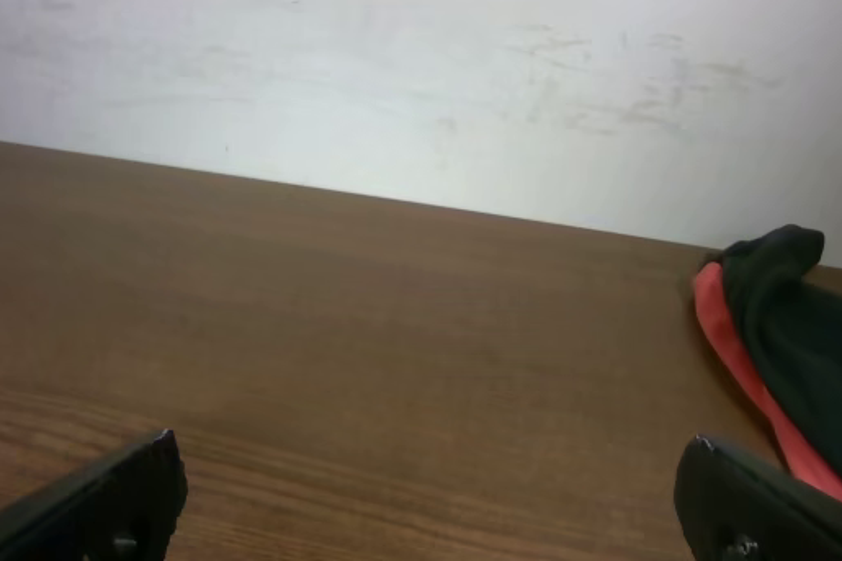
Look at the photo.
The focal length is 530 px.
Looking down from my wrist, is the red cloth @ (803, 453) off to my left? no
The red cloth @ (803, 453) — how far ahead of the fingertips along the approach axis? about 0.178 m
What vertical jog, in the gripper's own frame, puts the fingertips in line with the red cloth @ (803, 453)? 0.170 m down
